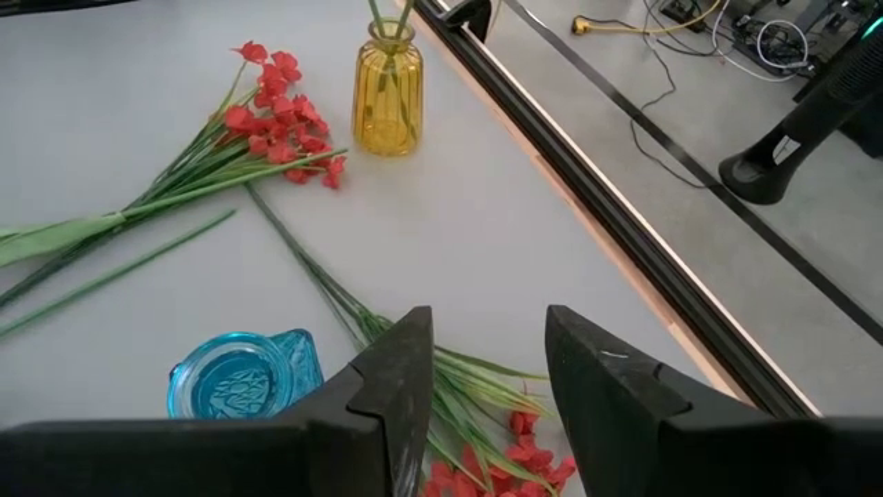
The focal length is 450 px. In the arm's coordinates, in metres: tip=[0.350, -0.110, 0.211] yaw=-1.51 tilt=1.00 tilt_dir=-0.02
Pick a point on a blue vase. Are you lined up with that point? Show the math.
Blue vase: pixel (246, 373)
Going straight down, the gripper lands at: (423, 484)
Error right in the image ≈ -0.083 m
Error up in the image ≈ 0.018 m
Image right, in the arm's axes = (cos(yaw), sin(yaw)) = (cos(-1.51), sin(-1.51)) = (0.061, -0.998)
Image up, in the arm's axes = (-sin(yaw), cos(yaw)) = (0.998, 0.061)
Move = error right × image right + error up × image up = -0.083 × (0.061, -0.998) + 0.018 × (0.998, 0.061) = (0.013, 0.084) m
Target = tip + move = (0.350, -0.110) + (0.013, 0.084) = (0.363, -0.026) m
Distance to move = √(0.013² + 0.084²) = 0.085 m
Lined up (within 0.02 m)? 0.085 ≥ 0.02, so no
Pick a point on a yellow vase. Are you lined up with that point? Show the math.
Yellow vase: pixel (388, 91)
Going straight down, the gripper lands at: (423, 484)
Error right in the image ≈ -0.048 m
Error up in the image ≈ 0.283 m
Image right, in the arm's axes = (cos(yaw), sin(yaw)) = (cos(-1.51), sin(-1.51)) = (0.061, -0.998)
Image up, in the arm's axes = (-sin(yaw), cos(yaw)) = (0.998, 0.061)
Move = error right × image right + error up × image up = -0.048 × (0.061, -0.998) + 0.283 × (0.998, 0.061) = (0.280, 0.065) m
Target = tip + move = (0.350, -0.110) + (0.280, 0.065) = (0.630, -0.045) m
Distance to move = √(0.280² + 0.065²) = 0.287 m
Lined up (within 0.02 m)? 0.287 ≥ 0.02, so no
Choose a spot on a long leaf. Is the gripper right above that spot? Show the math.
Long leaf: pixel (42, 239)
Going straight down, the gripper lands at: (423, 484)
Error right in the image ≈ -0.279 m
Error up in the image ≈ 0.143 m
Image right, in the arm's axes = (cos(yaw), sin(yaw)) = (cos(-1.51), sin(-1.51)) = (0.061, -0.998)
Image up, in the arm's axes = (-sin(yaw), cos(yaw)) = (0.998, 0.061)
Move = error right × image right + error up × image up = -0.279 × (0.061, -0.998) + 0.143 × (0.998, 0.061) = (0.126, 0.287) m
Target = tip + move = (0.350, -0.110) + (0.126, 0.287) = (0.476, 0.177) m
Distance to move = √(0.126² + 0.287²) = 0.313 m
Lined up (within 0.02 m)? 0.313 ≥ 0.02, so no
